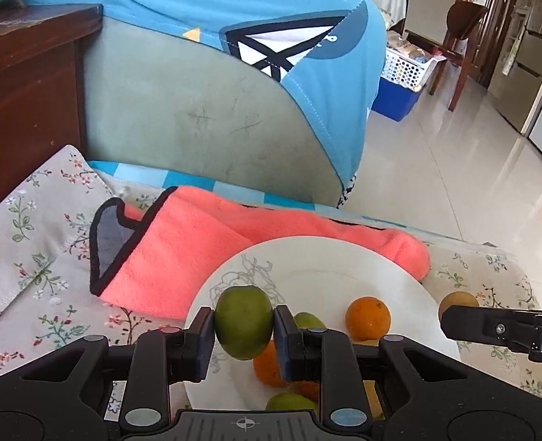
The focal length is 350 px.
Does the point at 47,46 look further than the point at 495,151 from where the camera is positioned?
No

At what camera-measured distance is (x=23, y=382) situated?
60mm

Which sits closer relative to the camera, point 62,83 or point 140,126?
point 62,83

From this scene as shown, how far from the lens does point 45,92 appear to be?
0.268 metres

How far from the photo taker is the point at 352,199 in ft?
3.390

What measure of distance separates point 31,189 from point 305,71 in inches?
10.69

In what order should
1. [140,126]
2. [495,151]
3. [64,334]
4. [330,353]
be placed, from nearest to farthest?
[330,353] < [64,334] < [140,126] < [495,151]

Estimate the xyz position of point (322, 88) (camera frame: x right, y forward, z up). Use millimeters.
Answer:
(50, 311, 124)

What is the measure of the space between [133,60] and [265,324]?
31.5cm

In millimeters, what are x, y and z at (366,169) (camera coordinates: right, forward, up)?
(336, 1196, 180)

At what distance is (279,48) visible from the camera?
295mm

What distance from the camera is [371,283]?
276 millimetres

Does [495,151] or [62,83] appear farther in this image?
[495,151]

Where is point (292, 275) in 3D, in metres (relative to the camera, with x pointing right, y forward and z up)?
(0.017, 0.267, -0.042)

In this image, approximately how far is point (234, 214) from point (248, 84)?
0.127 metres

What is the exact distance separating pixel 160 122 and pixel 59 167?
12.1cm

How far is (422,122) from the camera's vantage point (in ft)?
5.824

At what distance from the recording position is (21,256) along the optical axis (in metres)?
0.223

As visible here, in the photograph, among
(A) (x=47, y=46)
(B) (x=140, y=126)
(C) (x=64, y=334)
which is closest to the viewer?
(C) (x=64, y=334)

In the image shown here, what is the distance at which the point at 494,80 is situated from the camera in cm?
306.0

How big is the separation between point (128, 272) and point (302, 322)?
0.401 feet

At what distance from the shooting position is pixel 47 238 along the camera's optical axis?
0.255m

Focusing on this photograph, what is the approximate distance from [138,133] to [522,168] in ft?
7.270
